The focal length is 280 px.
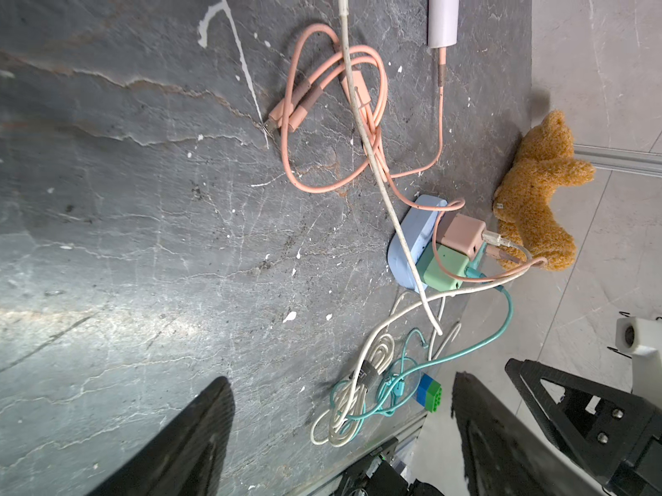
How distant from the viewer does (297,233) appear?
8.17 inches

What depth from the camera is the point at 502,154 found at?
528mm

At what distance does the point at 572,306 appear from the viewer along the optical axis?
0.626m

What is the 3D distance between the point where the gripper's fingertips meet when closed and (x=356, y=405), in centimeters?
29.2

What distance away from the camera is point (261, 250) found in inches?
7.44

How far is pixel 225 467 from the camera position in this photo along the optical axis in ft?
0.767

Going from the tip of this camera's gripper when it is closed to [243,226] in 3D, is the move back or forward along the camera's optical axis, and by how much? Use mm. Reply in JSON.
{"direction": "forward", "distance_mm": 77}

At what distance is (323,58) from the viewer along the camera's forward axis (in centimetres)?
17.3

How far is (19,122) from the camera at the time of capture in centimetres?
9.9

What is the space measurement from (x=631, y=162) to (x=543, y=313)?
0.385m

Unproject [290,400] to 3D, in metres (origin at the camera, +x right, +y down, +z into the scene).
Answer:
(-0.037, 0.135, 0.271)

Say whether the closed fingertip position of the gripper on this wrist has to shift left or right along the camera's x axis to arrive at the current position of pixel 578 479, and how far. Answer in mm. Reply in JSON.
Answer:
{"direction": "right", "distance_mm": 44}

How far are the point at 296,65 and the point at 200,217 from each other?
0.094m

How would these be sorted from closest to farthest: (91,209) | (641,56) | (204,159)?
(91,209)
(204,159)
(641,56)

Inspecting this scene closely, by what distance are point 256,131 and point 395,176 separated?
148 millimetres

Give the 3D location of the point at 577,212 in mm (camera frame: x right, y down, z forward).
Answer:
(617, -84, 660)

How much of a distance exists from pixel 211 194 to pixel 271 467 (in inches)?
10.35

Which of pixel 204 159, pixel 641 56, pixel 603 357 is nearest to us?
pixel 204 159

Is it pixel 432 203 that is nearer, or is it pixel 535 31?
pixel 432 203

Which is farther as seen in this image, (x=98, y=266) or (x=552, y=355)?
(x=552, y=355)

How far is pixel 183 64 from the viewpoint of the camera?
12.5 cm

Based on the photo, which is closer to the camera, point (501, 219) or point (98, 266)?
point (98, 266)

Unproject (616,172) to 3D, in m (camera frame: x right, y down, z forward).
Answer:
(0.695, -0.172, 0.632)

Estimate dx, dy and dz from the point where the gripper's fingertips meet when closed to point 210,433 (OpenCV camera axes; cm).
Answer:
(-3.8, 0.1, -1.6)

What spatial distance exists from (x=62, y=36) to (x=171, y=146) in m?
0.046

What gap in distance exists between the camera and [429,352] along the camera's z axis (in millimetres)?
567

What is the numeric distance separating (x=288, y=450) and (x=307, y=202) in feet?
0.811
